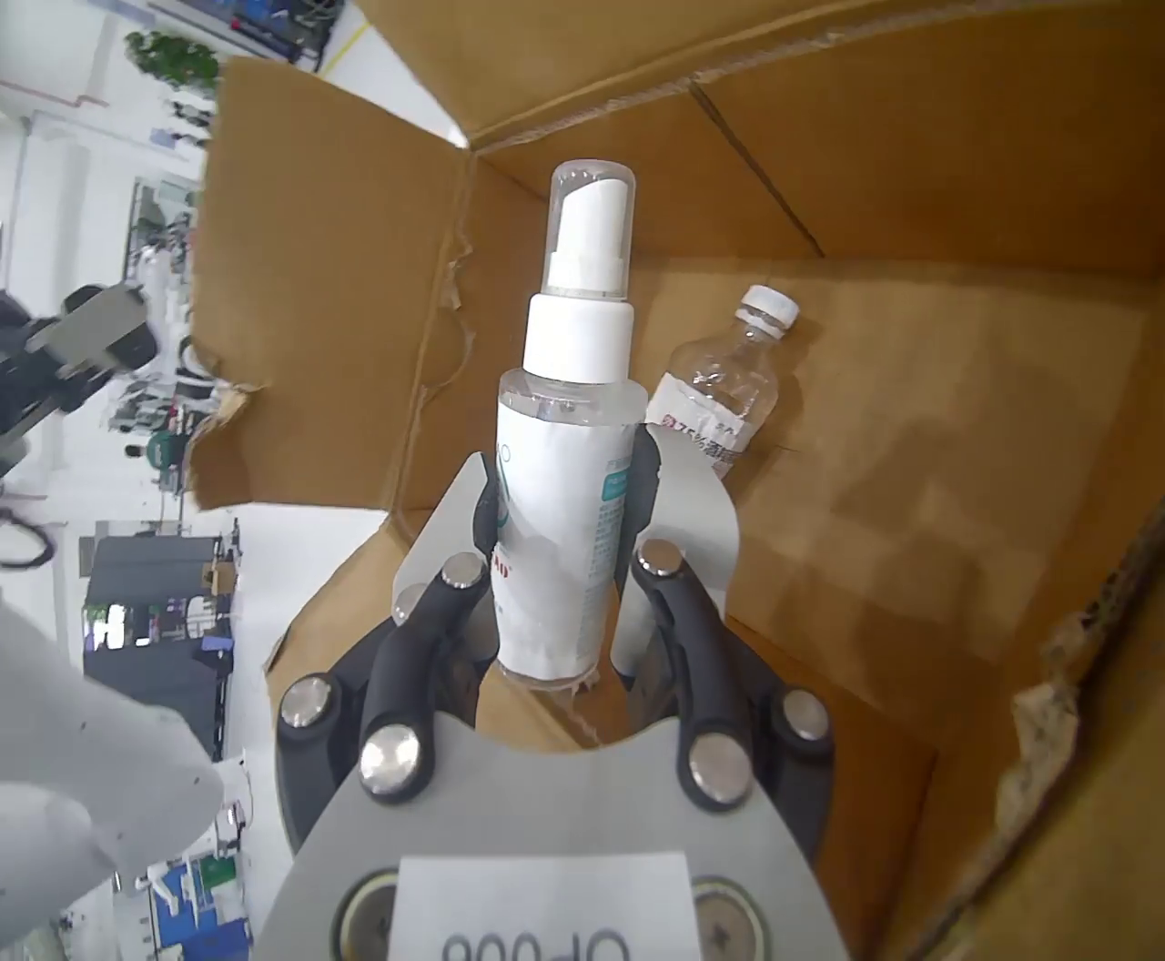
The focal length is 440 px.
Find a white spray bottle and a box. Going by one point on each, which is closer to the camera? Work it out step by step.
White spray bottle: at (568, 409), depth ≈ 9.7 cm
Box: at (948, 178), depth ≈ 13.9 cm
Compare the depths: 9.7 < 13.9
Closer to the camera: white spray bottle
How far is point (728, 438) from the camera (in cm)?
24.0
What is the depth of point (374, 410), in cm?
26.4
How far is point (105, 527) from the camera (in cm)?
420.4
